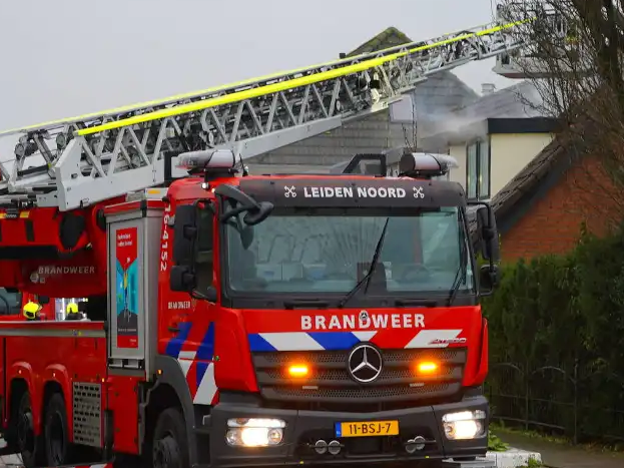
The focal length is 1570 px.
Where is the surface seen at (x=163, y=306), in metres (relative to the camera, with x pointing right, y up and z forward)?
(-1.29, -0.63, 13.64)

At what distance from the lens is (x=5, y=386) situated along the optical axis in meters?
17.5

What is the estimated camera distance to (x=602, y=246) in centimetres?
1939

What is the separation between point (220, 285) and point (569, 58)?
8.93 meters

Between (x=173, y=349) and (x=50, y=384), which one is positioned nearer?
(x=173, y=349)

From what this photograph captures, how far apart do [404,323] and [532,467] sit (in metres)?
4.92

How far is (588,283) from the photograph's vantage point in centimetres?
1945

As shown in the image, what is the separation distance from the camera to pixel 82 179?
17574 mm

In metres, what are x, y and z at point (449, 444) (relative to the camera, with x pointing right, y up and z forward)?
(1.14, -1.75, 13.10)

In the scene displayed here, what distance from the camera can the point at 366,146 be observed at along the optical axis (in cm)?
2674

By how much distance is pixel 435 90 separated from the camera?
1295 inches

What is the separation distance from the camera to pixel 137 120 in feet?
64.3

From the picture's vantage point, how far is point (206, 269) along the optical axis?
1281 cm

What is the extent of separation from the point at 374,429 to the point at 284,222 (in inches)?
72.3

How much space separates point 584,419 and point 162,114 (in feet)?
21.8

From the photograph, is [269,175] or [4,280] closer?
[269,175]

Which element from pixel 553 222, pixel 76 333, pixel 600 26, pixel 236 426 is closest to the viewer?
pixel 236 426

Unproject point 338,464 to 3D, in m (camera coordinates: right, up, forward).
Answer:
(0.21, -1.90, 12.97)

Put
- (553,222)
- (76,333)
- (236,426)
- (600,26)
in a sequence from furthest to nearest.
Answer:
(553,222)
(600,26)
(76,333)
(236,426)

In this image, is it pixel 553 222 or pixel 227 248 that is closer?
pixel 227 248

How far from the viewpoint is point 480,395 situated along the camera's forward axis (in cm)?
1355

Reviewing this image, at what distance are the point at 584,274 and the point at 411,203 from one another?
673cm

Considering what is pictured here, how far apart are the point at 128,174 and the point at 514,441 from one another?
6.16 m
